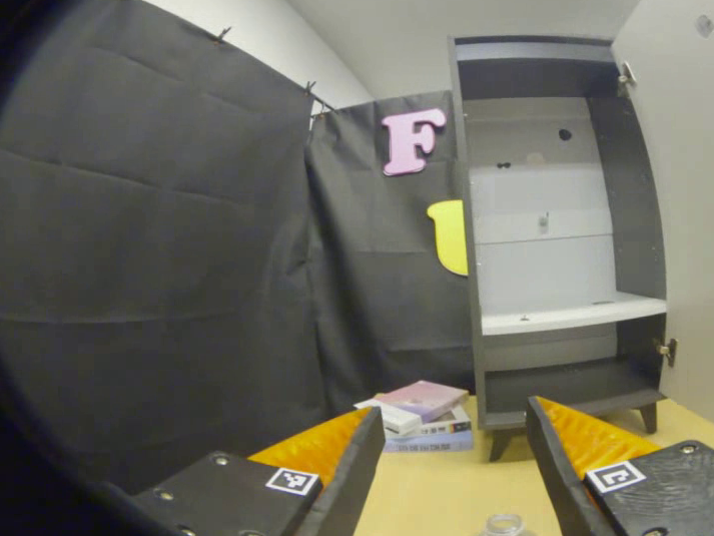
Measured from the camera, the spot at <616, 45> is 33.7 centimeters away.
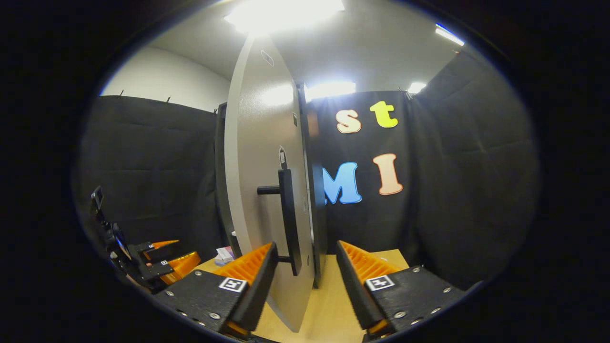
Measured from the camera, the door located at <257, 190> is 14.8 centimeters away.
